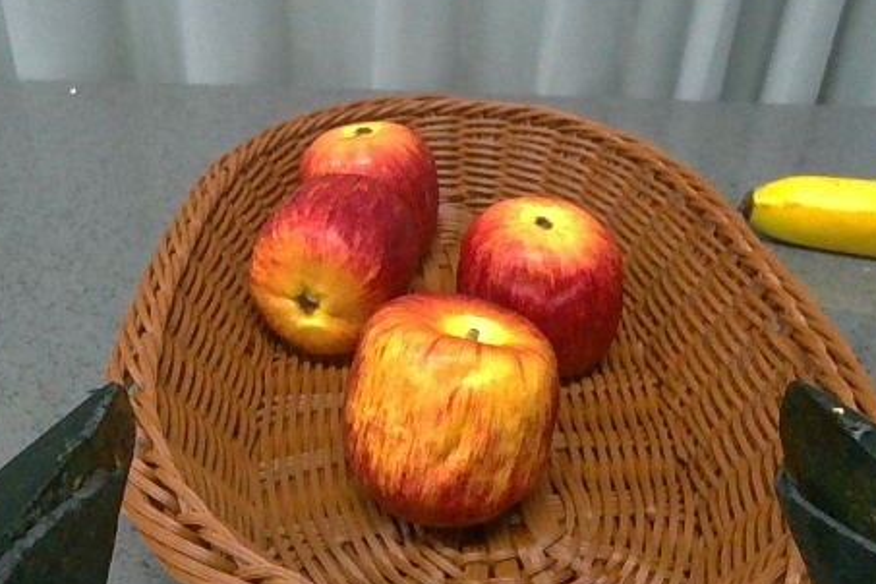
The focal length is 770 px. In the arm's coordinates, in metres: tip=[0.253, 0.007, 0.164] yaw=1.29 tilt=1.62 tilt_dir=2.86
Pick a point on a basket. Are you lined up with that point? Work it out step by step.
Basket: pixel (685, 534)
Going straight down, the gripper lands: below the picture
Gap right in the picture ≈ 0.095 m
Gap up in the picture ≈ 0.095 m
Picture right, in the arm's axes = (cos(yaw), sin(yaw)) = (cos(1.29), sin(1.29)) = (0.277, 0.961)
Picture up, in the arm's axes = (-sin(yaw), cos(yaw)) = (-0.961, 0.277)
Move = gap right × picture right + gap up × picture up = 0.095 × (0.277, 0.961) + 0.095 × (-0.961, 0.277) = (-0.065, 0.118) m
New position = tip + move = (0.253, 0.007) + (-0.065, 0.118) = (0.188, 0.125) m
Length of the move = √((-0.065)² + 0.118²) = 0.135 m
Lined up (within 0.02 m)? 0.135 ≥ 0.02, so no
